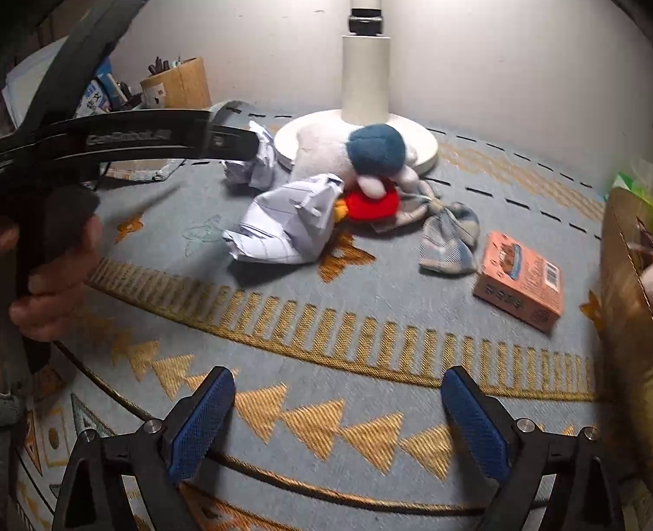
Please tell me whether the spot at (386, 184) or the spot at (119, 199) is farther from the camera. The spot at (119, 199) lies farther out.
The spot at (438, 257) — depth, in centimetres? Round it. Roughly 15 centimetres.
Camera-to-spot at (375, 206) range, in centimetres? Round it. About 16 centimetres from the camera.
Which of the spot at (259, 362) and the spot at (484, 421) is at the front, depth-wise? The spot at (484, 421) is nearer.
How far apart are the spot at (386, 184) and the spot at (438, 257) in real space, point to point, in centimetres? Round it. 5 centimetres or so.
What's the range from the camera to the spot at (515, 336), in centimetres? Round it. Around 12 centimetres.
